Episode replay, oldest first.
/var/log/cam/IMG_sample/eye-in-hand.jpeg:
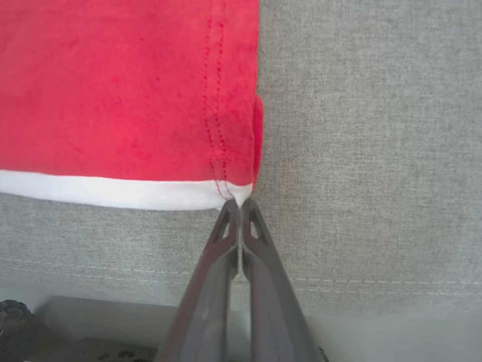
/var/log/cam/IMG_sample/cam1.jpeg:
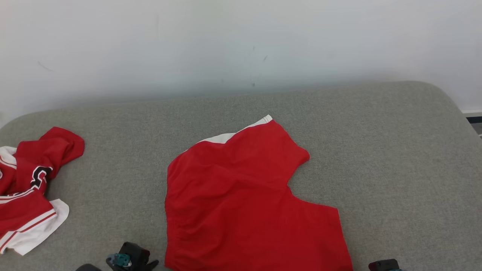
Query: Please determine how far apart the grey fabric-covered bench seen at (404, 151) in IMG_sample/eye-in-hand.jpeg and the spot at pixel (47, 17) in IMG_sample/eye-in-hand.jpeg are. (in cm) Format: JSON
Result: {"value_cm": 16.1}
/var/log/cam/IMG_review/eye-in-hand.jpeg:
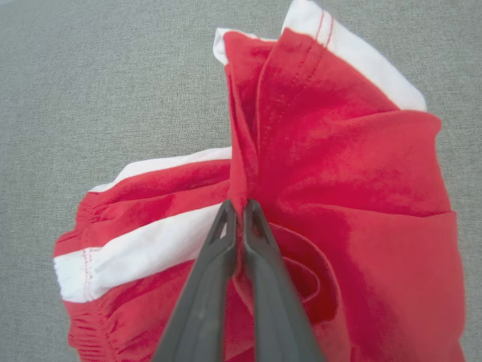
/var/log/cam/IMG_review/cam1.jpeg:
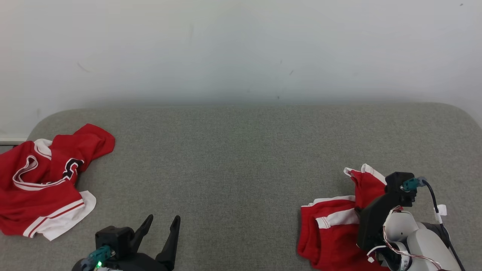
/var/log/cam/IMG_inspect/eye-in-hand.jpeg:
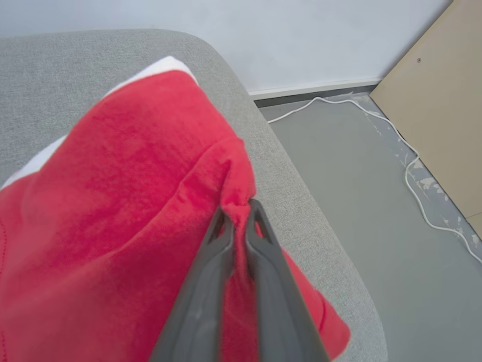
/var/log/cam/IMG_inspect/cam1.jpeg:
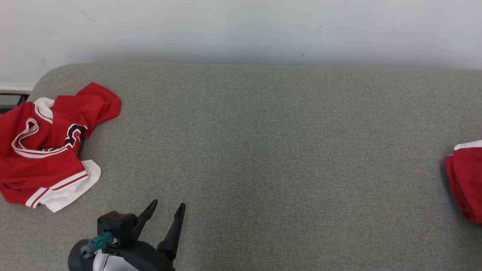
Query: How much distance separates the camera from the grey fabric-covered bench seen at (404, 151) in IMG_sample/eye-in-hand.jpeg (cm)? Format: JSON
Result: {"value_cm": 9.6}
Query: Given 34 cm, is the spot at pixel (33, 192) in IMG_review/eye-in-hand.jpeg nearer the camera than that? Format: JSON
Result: {"value": true}
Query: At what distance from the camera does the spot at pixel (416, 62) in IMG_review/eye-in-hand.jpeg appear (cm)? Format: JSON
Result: {"value_cm": 16.4}
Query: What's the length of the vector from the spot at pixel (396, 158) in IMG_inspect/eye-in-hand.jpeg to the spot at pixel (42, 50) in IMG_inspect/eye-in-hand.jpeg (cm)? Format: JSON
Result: {"value_cm": 94.0}
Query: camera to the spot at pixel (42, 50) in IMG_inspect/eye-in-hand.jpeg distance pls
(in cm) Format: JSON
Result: {"value_cm": 26.1}
